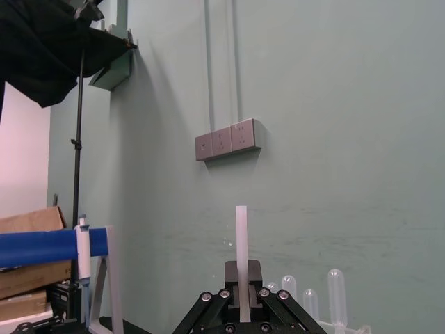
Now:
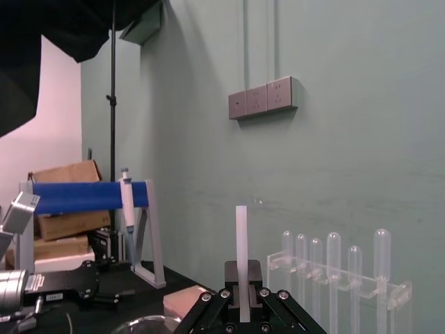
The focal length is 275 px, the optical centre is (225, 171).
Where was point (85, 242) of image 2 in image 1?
[43, 299]
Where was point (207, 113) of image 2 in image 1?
[175, 155]
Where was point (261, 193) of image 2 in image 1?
[230, 235]
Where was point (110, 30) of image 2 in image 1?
[78, 76]
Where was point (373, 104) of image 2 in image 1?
[330, 142]
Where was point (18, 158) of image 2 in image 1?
out of view
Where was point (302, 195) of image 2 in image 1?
[270, 235]
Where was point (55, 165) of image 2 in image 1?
[16, 213]
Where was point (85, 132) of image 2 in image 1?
[51, 177]
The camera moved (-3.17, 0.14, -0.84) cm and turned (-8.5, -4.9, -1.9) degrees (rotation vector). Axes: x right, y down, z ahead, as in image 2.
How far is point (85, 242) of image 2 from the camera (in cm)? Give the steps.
Same point in image 1: (43, 299)
Lens distortion: small
Corrected for the turn = (43, 299) rotated by (8.5, 4.9, 1.9) degrees = (80, 242)
Disparity in x = 80 - 85 = -5 px, too small to triangulate
Estimated depth ≈ 162.9 cm
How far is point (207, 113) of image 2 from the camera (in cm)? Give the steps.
Same point in image 1: (175, 155)
Lens distortion: small
Corrected for the turn = (175, 155) rotated by (8.5, 4.9, 1.9) degrees = (199, 113)
Disparity in x = 199 - 207 = -8 px, too small to triangulate
Estimated depth ≈ 111.2 cm
